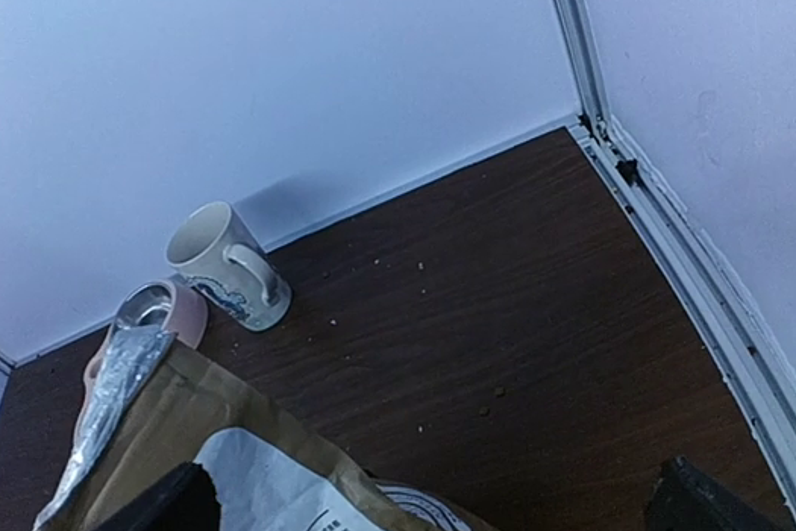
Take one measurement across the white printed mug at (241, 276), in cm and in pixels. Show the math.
Real size ≈ 15.4 cm
Edge pixels: (186, 221), (281, 316)
Size in the image = √((281 - 186)² + (316 - 221)²) = 134 px
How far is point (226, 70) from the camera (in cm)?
54.4
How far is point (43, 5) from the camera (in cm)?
44.4
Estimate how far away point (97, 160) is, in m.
0.581
